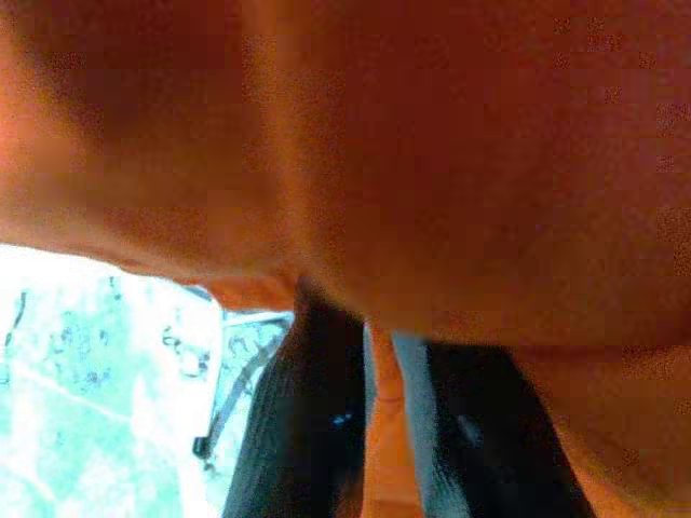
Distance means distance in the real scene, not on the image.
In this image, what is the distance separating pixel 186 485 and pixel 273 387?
37.75 inches

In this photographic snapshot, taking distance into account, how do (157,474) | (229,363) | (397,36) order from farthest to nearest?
(229,363), (157,474), (397,36)

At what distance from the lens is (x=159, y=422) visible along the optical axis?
0.922 meters

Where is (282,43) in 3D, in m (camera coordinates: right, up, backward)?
(-0.009, 0.031, -0.063)

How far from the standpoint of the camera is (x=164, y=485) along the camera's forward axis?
2.824 ft

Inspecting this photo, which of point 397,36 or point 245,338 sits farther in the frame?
point 245,338

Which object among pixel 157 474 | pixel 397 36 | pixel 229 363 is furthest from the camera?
pixel 229 363

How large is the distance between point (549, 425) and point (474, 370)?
13 mm

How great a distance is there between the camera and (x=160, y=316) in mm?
1116

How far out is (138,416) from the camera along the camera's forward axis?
3.031 feet

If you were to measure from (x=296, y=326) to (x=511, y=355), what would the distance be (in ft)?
0.115

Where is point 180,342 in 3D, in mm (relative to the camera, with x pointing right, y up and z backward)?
(-409, -200, -1070)

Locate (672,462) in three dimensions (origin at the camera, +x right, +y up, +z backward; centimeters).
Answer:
(6.2, -3.9, -8.4)

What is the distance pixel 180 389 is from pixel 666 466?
1.027 m

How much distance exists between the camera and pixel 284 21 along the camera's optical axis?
61 millimetres

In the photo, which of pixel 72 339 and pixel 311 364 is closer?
pixel 311 364

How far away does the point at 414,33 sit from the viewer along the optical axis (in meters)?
0.060

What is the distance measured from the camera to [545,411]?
6.2cm

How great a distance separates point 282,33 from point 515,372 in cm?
6.0

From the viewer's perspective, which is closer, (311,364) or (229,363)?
(311,364)

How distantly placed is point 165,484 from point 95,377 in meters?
0.286

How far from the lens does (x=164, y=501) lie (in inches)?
33.37

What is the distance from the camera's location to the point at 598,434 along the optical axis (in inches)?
3.12
